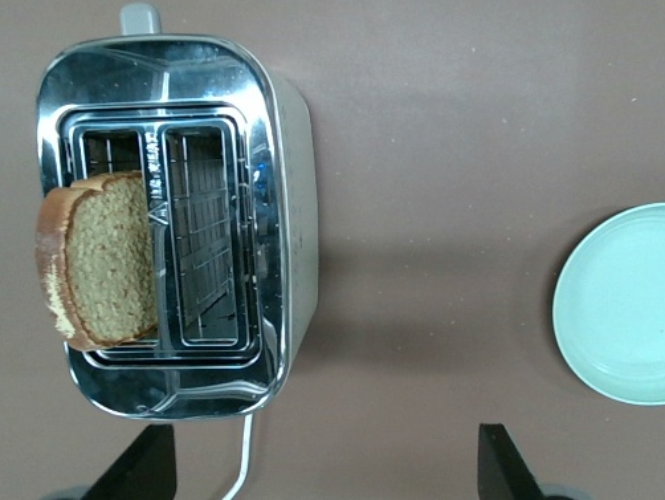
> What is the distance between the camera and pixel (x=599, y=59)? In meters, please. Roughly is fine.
0.45
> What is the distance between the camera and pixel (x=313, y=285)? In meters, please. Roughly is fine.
0.47
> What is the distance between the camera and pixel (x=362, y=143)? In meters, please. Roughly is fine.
0.49
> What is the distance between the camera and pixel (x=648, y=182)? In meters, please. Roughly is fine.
0.47
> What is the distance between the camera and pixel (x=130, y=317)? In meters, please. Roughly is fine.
0.34
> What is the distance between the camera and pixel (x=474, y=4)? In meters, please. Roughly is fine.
0.45
